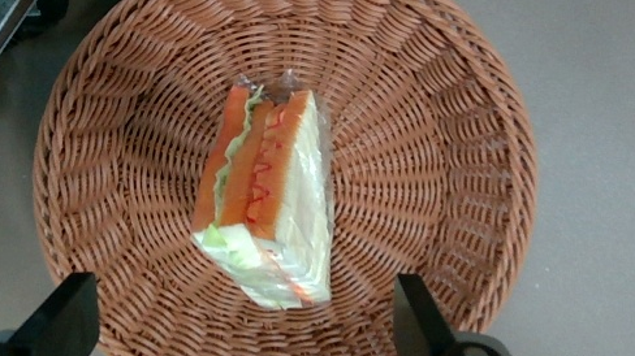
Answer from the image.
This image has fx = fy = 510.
the sandwich at <264, 199> ahead of fingertips along the tool axis = 6.4 cm
Image-frame vertical shift to point the fingers at the basket at <439, 77> = up
